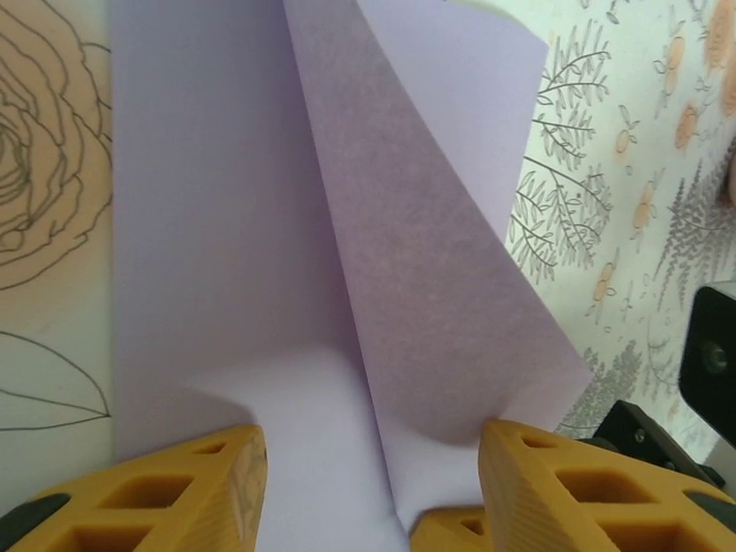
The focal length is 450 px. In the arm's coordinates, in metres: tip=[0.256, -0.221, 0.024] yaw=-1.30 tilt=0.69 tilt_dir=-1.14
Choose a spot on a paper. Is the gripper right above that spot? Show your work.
Paper: pixel (230, 230)
Going straight down, the gripper lands at: (327, 408)
Offset right in the picture: about -0.018 m
Offset up in the picture: about 0.047 m
Picture right, in the arm's axes = (cos(yaw), sin(yaw)) = (cos(-1.30), sin(-1.30)) = (0.267, -0.964)
Picture up, in the arm's axes = (-sin(yaw), cos(yaw)) = (0.964, 0.267)
Move = offset right * picture right + offset up * picture up = -0.018 * (0.267, -0.964) + 0.047 * (0.964, 0.267) = (0.041, 0.030) m
Target = tip + move = (0.256, -0.221) + (0.041, 0.030) = (0.297, -0.191) m
Distance to move = sqrt(0.041^2 + 0.030^2) = 0.051 m
Lined up (within 0.02 m)? 0.051 >= 0.02, so no
